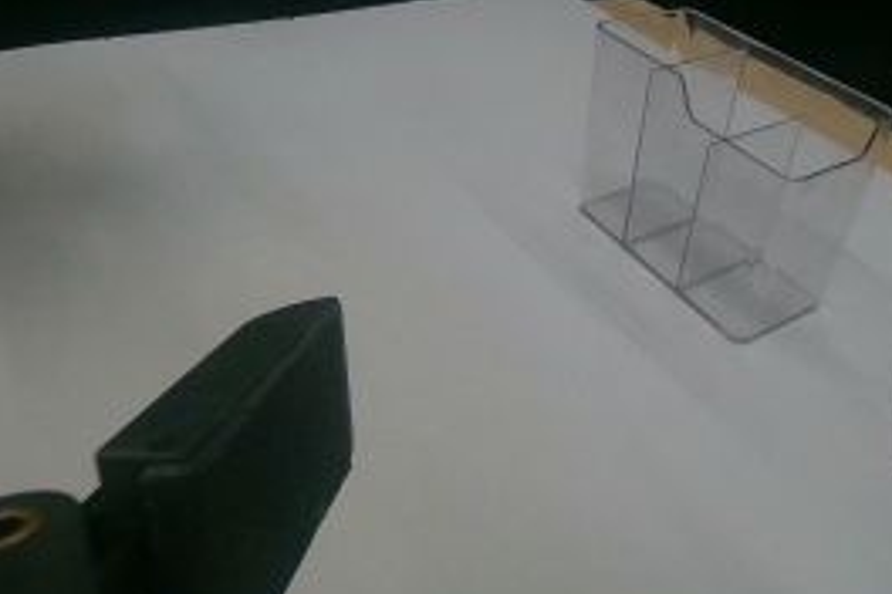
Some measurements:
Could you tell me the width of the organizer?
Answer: around 13.2 cm
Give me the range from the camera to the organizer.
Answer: around 29.2 cm
